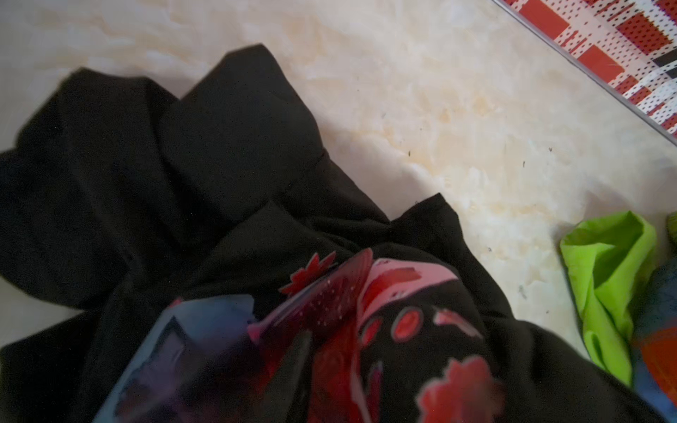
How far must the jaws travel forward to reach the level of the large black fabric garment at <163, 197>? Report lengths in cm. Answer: 3.2
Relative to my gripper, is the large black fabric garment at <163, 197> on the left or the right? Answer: left
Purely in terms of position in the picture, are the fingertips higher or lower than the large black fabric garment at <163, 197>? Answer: lower
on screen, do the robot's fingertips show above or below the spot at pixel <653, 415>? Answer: above
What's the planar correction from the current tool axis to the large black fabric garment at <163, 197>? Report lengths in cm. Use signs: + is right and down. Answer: -7.5, -4.7
